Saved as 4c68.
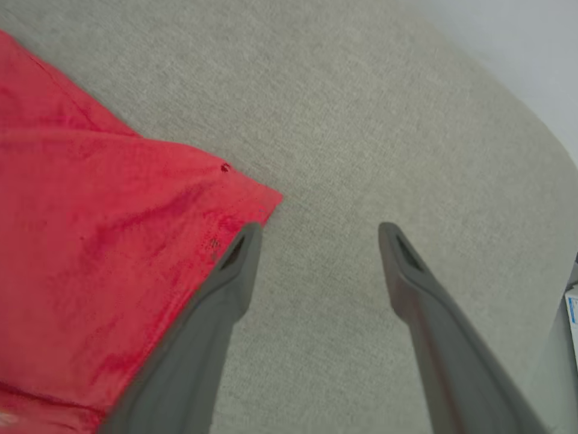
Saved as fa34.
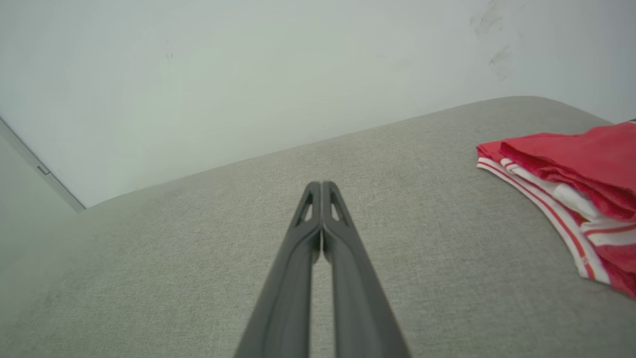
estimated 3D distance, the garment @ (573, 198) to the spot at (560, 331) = 0.100 m.
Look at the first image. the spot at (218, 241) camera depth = 0.192 m.
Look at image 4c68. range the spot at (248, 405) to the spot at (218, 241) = 0.114 m.
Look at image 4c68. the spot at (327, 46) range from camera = 0.223 m.
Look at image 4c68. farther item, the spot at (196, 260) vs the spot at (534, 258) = The spot at (534, 258).
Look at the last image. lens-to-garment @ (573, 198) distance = 0.185 m.
